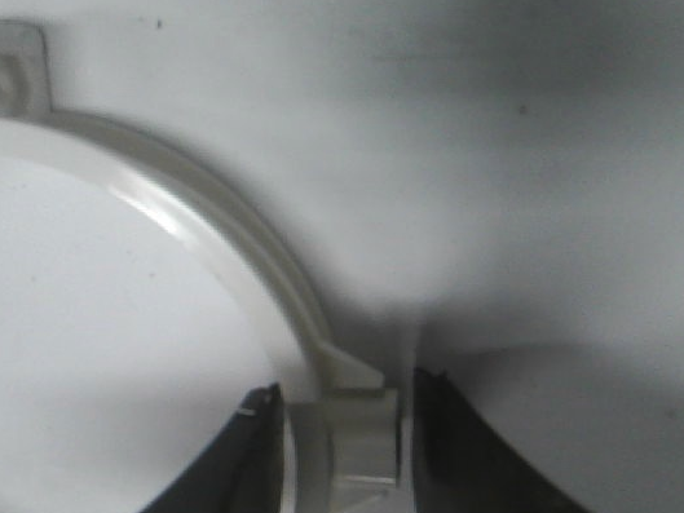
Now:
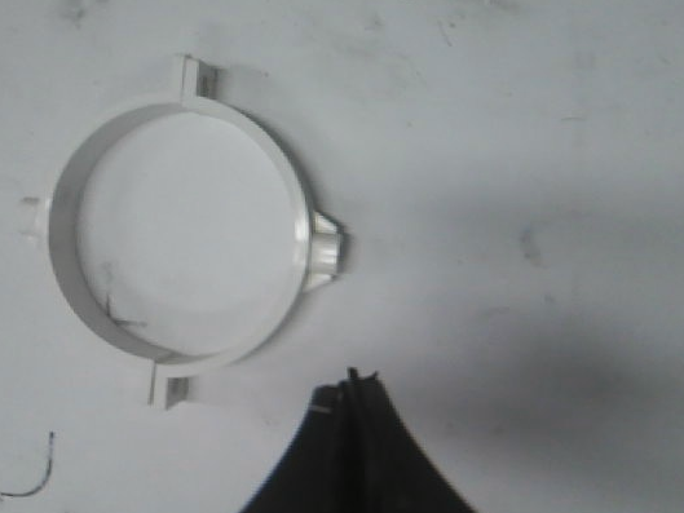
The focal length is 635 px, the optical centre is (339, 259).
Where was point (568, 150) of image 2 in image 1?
out of view
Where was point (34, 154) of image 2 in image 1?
out of view
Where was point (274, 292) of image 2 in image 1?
hidden
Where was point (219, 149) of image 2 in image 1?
[90, 211]
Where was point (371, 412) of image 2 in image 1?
on the gripper
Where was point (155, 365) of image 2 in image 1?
out of view
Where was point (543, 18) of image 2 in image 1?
out of view
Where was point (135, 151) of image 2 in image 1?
out of view
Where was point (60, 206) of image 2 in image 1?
out of view
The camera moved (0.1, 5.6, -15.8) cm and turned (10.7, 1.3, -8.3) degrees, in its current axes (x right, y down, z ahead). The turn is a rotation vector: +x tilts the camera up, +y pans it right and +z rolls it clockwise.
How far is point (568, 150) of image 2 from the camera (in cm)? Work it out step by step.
Same point in image 1: out of view, so can't triangulate
Depth by eye ≈ 26.2 cm
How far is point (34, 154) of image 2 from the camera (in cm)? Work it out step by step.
Same point in image 1: out of view, so can't triangulate
Depth by eye ≈ 29.9 cm
